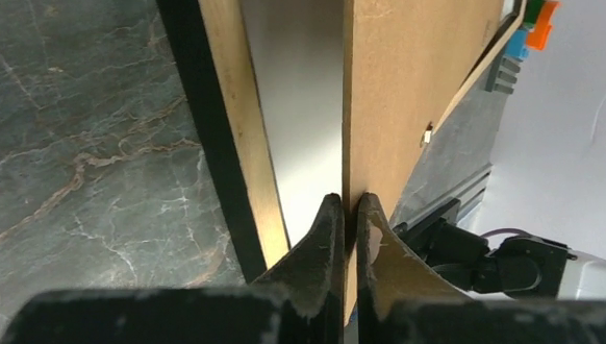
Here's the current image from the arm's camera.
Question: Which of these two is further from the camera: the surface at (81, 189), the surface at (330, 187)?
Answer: surface at (330, 187)

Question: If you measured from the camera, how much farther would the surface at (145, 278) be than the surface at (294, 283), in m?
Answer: 0.099

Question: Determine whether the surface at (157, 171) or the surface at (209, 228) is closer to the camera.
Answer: surface at (157, 171)

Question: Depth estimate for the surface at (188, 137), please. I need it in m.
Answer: 0.173

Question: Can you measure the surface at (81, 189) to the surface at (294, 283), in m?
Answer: 0.093

